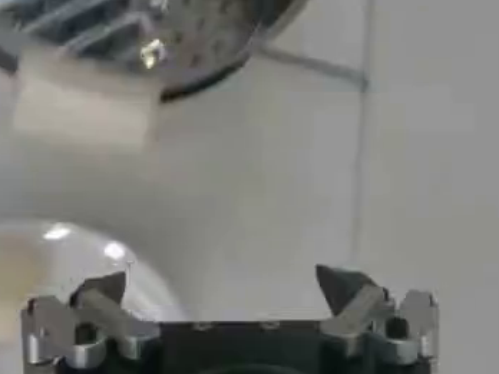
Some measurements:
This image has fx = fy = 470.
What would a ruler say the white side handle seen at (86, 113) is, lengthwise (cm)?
8.3cm
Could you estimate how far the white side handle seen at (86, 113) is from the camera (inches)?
11.0in
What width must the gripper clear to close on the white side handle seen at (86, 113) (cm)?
5.4cm
